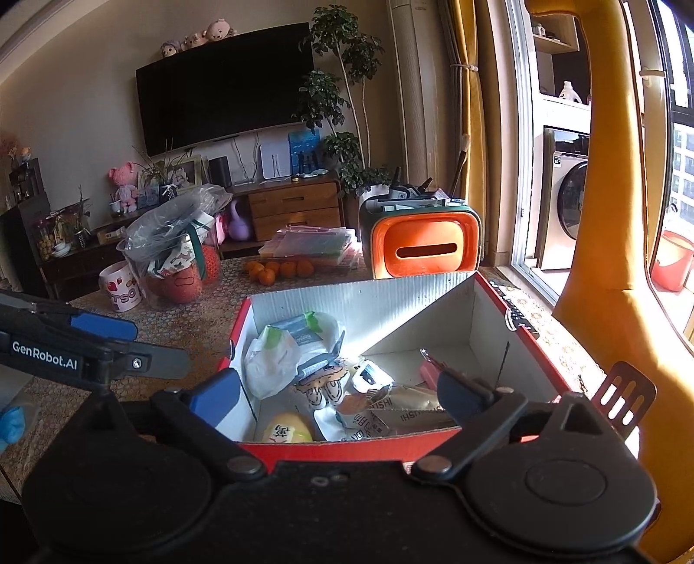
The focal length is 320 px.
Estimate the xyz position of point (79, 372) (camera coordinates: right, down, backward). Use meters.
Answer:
(-0.117, 0.034, -0.107)

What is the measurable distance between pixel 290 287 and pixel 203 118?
174.1cm

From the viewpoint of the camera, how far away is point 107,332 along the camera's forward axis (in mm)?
194

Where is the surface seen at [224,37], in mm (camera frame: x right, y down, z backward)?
(-731, -1625, -1443)

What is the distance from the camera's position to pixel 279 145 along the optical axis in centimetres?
193.7

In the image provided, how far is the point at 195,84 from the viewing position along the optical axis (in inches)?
62.27

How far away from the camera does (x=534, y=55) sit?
1.050m

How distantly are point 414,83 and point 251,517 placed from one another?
72.45 inches

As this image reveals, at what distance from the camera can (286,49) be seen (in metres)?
1.513

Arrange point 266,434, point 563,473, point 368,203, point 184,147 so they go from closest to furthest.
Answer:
point 563,473 < point 266,434 < point 368,203 < point 184,147

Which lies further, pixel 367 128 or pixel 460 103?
pixel 367 128

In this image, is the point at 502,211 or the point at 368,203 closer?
the point at 368,203

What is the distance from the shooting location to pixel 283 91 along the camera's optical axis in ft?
5.441

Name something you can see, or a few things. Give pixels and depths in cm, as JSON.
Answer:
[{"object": "mug", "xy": [119, 286], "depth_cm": 59.1}, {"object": "television", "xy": [226, 104], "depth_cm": 167.6}]

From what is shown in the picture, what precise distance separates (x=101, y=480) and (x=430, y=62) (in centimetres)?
185.9

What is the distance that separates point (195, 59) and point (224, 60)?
20.8 cm

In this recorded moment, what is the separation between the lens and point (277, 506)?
0.150ft

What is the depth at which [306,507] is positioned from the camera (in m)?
0.046
